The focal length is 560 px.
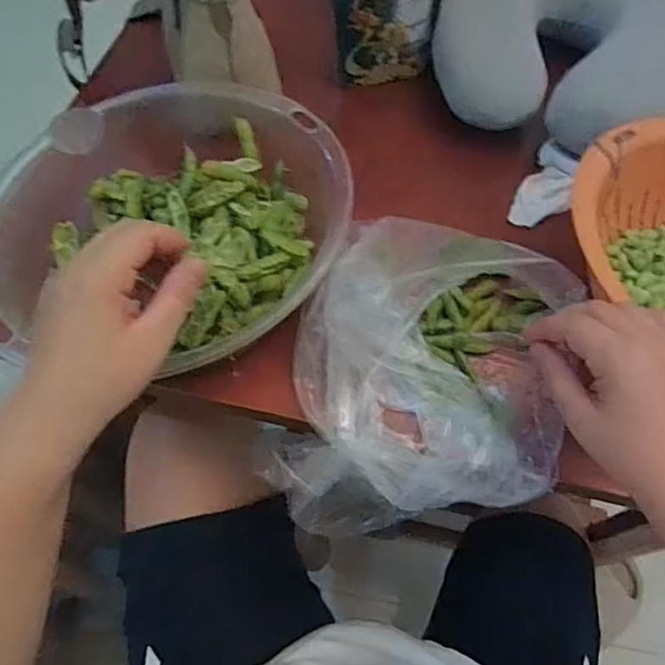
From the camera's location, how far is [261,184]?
48.5 centimetres

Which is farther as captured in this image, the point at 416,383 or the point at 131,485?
the point at 131,485

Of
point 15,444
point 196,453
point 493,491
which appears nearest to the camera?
point 15,444

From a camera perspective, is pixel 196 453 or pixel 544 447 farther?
pixel 196 453

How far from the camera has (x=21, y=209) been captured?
440mm

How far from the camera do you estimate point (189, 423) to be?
0.559m

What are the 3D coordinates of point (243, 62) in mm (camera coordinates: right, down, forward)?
(-73, -228, 491)

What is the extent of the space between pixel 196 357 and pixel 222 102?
23.3 cm

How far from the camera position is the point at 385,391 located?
42.6 centimetres

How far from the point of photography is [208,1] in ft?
1.434

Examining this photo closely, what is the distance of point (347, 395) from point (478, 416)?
0.098 m

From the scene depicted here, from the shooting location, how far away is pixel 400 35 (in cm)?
55.2

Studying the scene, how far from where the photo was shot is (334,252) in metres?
0.401

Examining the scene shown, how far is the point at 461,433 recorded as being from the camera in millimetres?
401

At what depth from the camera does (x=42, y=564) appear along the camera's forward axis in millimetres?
305

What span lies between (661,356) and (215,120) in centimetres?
38.7

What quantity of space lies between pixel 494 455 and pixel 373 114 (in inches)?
15.18

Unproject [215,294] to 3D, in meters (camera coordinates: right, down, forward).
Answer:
(-0.078, -0.025, 0.391)

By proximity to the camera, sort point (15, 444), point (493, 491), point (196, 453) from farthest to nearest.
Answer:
1. point (196, 453)
2. point (493, 491)
3. point (15, 444)

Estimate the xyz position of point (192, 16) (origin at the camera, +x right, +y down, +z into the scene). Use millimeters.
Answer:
(-108, -249, 463)

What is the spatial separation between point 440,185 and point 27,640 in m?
0.476

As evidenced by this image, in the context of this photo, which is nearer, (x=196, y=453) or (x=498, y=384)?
(x=498, y=384)

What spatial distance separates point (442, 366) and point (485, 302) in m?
0.079
